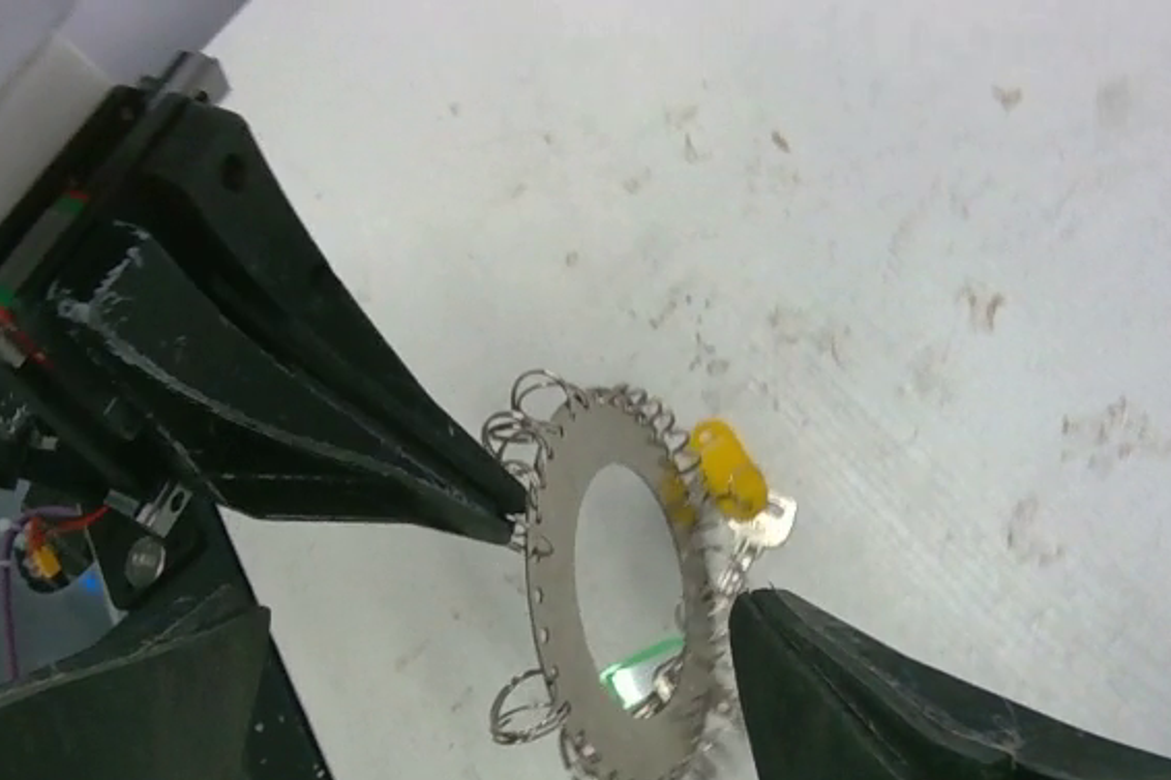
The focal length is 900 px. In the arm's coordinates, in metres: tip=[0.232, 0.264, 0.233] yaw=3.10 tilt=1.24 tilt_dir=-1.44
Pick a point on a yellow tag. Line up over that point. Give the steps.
Yellow tag: pixel (733, 481)
Where the gripper would land: (773, 715)
Error right in the picture ≈ -0.006 m
Error up in the picture ≈ 0.093 m
Picture right, in the arm's axes = (cos(yaw), sin(yaw)) = (cos(3.10), sin(3.10)) = (-0.999, 0.042)
Picture up, in the arm's axes = (-sin(yaw), cos(yaw)) = (-0.042, -0.999)
Move = error right * picture right + error up * picture up = -0.006 * (-0.999, 0.042) + 0.093 * (-0.042, -0.999) = (0.002, -0.093) m
Goal = tip + move = (0.232, 0.264) + (0.002, -0.093) = (0.234, 0.171) m
Distance to move = sqrt(0.002^2 + (-0.093)^2) = 0.093 m
Already lined up (within 0.02 m)? 0.093 >= 0.02, so no
